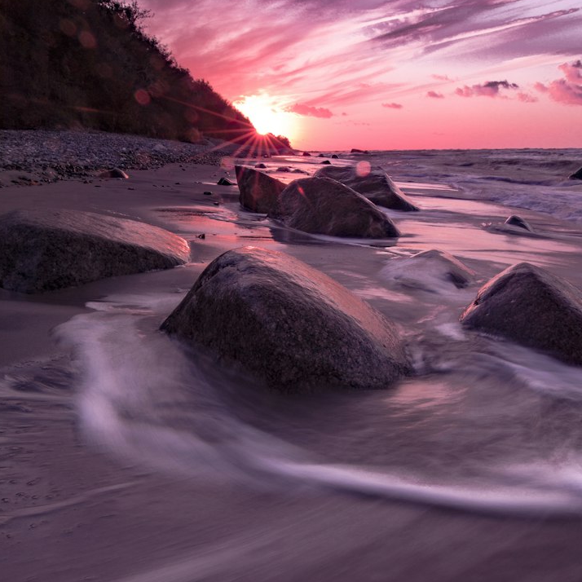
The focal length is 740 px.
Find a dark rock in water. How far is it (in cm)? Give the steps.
Position in the image: (288, 324)
Opposite edges: (187, 294), (409, 363)
Apparent size = sqrt((409 - 187)**2 + (363 - 294)**2) = 232 px
Real size ~ 85.0 cm
Depth = focal length * real size / apparent size = 740 * 85.0 / 232 = 271.1 cm
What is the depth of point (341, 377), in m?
2.639
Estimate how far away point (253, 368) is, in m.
2.628
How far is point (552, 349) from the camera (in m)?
3.052
